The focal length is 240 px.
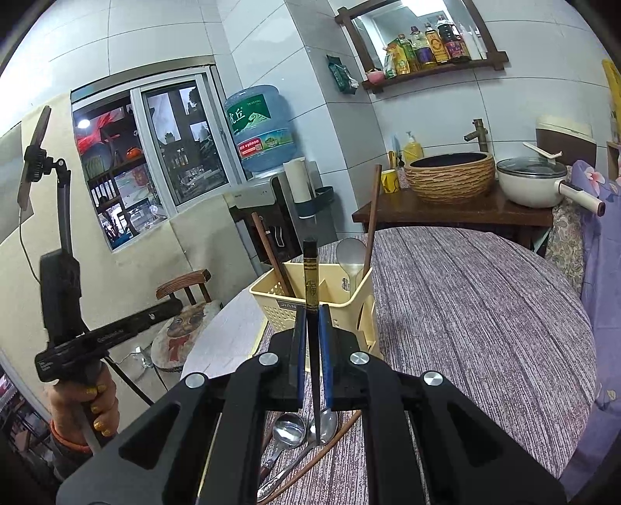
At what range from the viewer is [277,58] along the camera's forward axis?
32.65 inches

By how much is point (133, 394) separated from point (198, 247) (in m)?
0.78

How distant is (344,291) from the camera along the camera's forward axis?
288mm

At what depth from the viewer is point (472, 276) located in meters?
0.38

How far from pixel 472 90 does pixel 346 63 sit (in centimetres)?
62.3

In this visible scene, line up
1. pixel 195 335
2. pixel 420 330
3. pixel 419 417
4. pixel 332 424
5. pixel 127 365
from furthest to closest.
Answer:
pixel 127 365 → pixel 195 335 → pixel 420 330 → pixel 332 424 → pixel 419 417

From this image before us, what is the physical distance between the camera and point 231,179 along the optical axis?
1127mm

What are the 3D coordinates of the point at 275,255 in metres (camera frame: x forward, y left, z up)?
(0.324, 0.048, -0.006)

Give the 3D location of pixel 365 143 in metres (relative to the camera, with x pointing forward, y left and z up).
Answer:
(1.031, -0.259, 0.510)

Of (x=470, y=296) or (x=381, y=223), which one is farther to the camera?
(x=381, y=223)

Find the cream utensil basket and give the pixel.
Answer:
[280, 295]

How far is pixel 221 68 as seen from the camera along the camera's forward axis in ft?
3.14

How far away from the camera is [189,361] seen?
0.41 metres

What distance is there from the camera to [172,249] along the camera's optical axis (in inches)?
36.14

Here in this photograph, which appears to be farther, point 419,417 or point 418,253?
point 418,253

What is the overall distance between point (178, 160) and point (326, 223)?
0.79 m

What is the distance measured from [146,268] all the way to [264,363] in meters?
1.02

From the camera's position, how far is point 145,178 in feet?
3.02

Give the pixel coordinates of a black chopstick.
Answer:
(311, 280)
